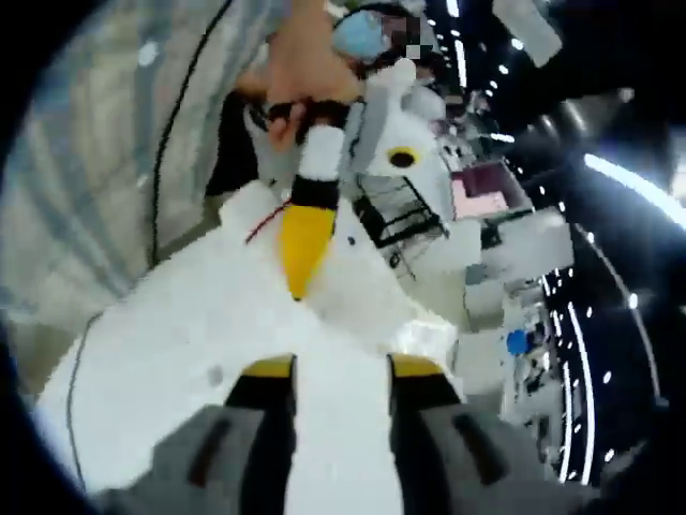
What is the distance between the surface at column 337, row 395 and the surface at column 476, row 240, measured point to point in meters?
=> 1.94 metres
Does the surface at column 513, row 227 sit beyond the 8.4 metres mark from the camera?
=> No
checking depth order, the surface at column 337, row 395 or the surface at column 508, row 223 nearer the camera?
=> The surface at column 337, row 395
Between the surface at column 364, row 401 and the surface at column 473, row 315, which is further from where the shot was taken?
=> The surface at column 473, row 315
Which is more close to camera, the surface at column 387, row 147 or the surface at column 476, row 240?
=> The surface at column 387, row 147
